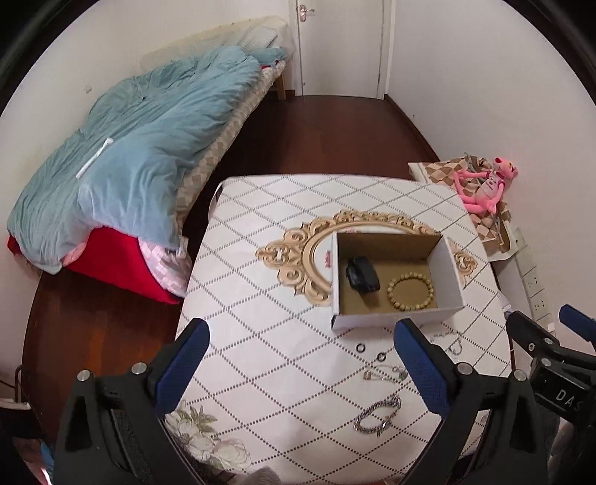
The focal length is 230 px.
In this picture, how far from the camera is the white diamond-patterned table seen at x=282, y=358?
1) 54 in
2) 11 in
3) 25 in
2
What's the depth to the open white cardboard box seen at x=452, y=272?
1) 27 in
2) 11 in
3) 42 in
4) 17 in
2
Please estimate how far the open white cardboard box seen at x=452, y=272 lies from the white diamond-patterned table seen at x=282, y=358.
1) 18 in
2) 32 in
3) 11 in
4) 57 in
3
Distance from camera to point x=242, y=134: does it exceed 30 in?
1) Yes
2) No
1
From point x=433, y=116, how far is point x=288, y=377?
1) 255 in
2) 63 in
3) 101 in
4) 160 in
2
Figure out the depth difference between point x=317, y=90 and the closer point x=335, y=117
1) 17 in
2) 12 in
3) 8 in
2
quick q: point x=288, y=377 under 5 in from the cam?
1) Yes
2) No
2
